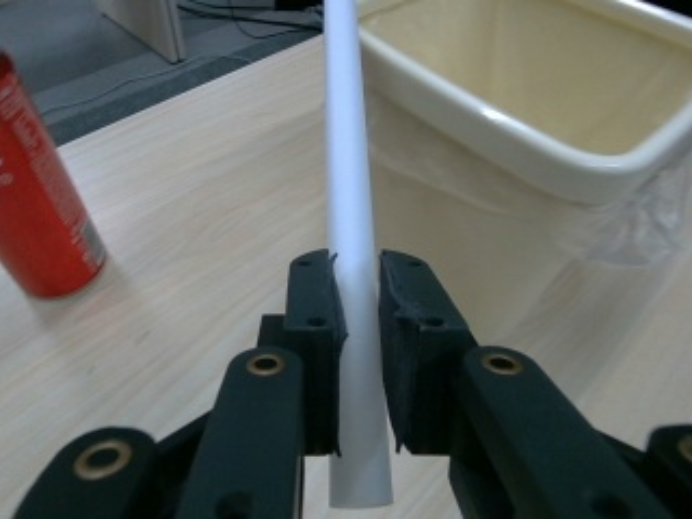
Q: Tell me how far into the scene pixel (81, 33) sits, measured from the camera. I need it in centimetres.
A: That's 175.6 centimetres.
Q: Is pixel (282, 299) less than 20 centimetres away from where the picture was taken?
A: No.
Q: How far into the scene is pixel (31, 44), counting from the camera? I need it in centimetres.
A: Somewhere near 168.9 centimetres.
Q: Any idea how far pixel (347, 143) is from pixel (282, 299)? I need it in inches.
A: About 6.9 inches, straight-line.
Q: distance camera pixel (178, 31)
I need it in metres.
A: Estimated at 1.607 metres.
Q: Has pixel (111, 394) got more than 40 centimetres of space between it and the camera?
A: No.
